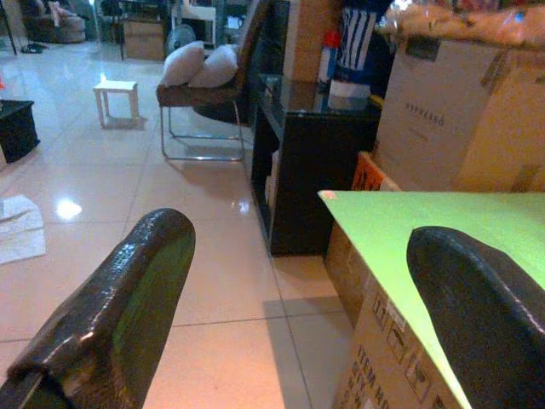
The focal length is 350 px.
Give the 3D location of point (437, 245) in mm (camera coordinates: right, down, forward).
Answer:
(40, 10, 88)

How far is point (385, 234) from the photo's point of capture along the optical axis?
49.2 cm

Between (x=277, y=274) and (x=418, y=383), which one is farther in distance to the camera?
(x=277, y=274)

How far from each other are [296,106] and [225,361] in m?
0.728

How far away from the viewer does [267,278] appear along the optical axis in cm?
115.6

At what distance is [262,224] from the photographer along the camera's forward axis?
1.413m

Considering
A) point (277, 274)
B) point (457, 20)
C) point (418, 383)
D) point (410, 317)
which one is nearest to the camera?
point (410, 317)

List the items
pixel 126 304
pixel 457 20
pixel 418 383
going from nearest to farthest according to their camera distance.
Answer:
1. pixel 126 304
2. pixel 418 383
3. pixel 457 20

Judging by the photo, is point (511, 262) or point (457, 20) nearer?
point (511, 262)

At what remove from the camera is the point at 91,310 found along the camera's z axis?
6.0cm

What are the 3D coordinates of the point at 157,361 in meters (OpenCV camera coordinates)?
(-0.028, 0.036, 0.079)

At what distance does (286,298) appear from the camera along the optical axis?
3.581 feet

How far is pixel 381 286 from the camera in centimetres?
39.4

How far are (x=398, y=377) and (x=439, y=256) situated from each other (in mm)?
525

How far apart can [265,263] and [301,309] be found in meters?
0.227

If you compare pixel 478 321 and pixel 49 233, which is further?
pixel 49 233

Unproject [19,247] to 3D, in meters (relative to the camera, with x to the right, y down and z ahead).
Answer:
(-0.869, 0.141, 1.150)

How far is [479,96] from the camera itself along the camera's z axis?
24.55 inches

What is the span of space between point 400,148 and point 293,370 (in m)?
0.628

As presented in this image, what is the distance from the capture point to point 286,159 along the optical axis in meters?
1.019

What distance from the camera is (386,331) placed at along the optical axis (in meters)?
0.557

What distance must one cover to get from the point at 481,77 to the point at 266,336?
0.796 m

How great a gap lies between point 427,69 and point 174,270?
82.0 centimetres
